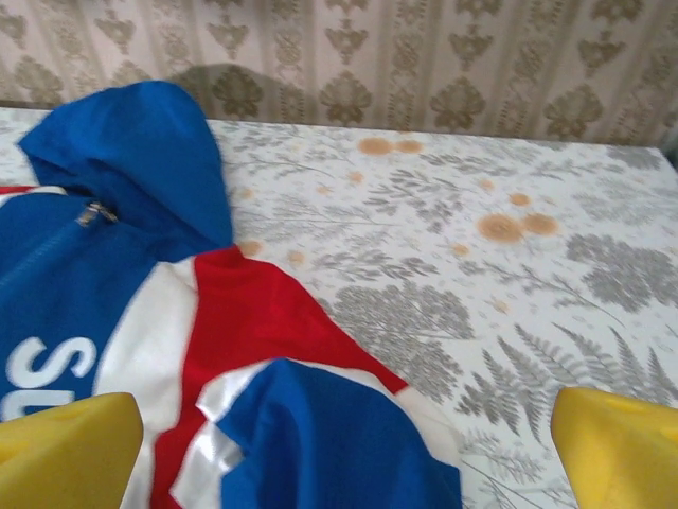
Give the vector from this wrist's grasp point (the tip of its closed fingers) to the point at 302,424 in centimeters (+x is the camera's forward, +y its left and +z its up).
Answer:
(9.3, 1.9, -4.1)

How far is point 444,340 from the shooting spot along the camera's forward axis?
12.07 inches

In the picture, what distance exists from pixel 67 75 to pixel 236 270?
17.80 inches

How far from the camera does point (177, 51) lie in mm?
510

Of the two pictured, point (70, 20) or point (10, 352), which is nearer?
point (10, 352)

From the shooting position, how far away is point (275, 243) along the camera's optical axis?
37.8 centimetres

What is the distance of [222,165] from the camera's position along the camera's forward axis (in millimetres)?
464

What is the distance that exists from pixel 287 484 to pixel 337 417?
0.117ft

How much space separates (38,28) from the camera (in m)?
0.511

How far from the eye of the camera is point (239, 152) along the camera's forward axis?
483 mm

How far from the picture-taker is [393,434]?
0.192 metres

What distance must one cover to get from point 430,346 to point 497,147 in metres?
0.297

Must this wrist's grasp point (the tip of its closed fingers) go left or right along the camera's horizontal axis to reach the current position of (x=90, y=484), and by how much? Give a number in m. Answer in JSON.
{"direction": "left", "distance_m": 0.048}

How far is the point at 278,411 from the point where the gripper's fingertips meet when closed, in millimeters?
114

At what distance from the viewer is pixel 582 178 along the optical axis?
451 millimetres

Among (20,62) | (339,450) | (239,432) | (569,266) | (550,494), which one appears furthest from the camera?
(20,62)

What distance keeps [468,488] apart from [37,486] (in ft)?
0.766

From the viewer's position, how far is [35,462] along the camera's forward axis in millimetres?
64

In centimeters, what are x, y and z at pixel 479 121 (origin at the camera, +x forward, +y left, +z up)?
(53.0, -17.7, 17.1)

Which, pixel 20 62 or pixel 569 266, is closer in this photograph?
pixel 569 266

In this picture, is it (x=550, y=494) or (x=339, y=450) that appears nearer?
(x=339, y=450)

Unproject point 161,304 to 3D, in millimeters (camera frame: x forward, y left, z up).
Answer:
(282, 124, -35)

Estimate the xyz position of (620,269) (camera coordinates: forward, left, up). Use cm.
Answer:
(35.8, -24.3, -1.4)

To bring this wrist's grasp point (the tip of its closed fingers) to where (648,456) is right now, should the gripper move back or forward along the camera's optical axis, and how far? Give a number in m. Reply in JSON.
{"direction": "back", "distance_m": 0.027}

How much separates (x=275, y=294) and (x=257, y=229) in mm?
108

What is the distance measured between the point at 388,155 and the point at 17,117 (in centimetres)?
49.2

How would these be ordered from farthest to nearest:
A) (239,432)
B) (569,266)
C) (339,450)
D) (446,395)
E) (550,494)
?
1. (569,266)
2. (446,395)
3. (550,494)
4. (239,432)
5. (339,450)
